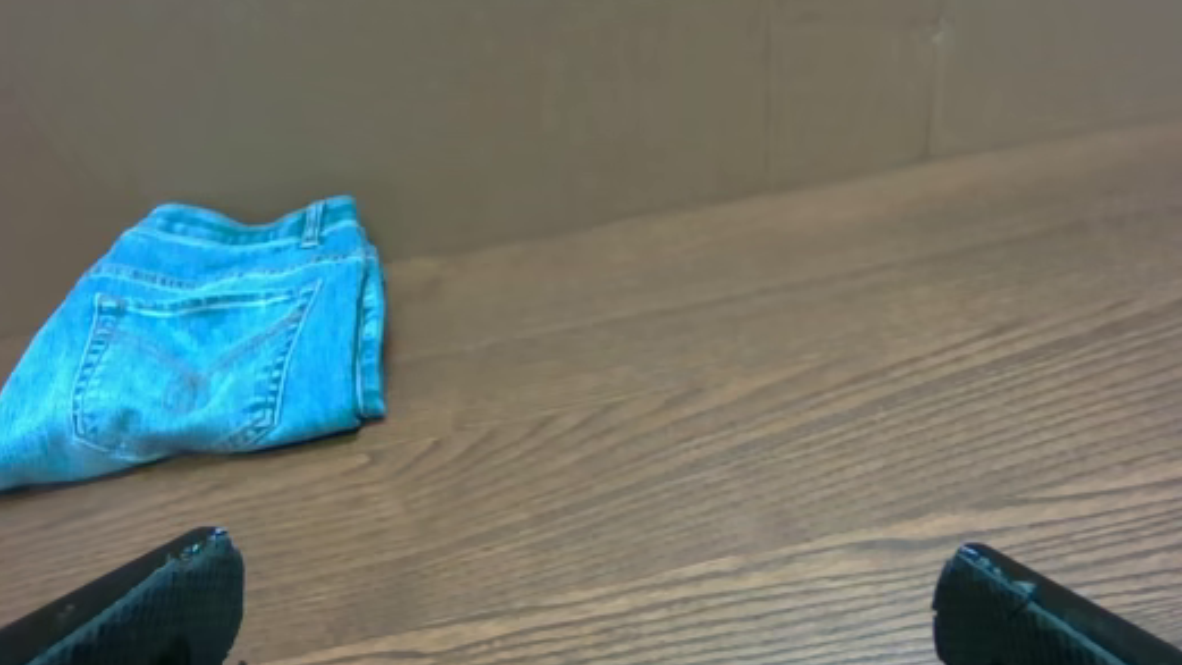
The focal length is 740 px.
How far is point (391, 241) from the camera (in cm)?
60.8
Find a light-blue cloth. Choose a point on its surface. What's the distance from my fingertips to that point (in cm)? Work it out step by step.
Where the fingertips would meet: at (588, 571), depth ≈ 9.5 cm
Light-blue cloth: at (207, 346), depth ≈ 45.0 cm
Ahead = object depth - fingertip depth = 45.0 - 9.5 = 35.5 cm
Right of the fingertips ≈ -23.8 cm
Down from the fingertips ≈ -1.2 cm
Straight-line distance = sqrt(ahead^2 + right^2 + down^2) = sqrt(35.5^2 + (-23.8)^2 + (-1.2)^2) = 42.8 cm
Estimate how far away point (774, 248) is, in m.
0.543
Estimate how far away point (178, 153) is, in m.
0.546
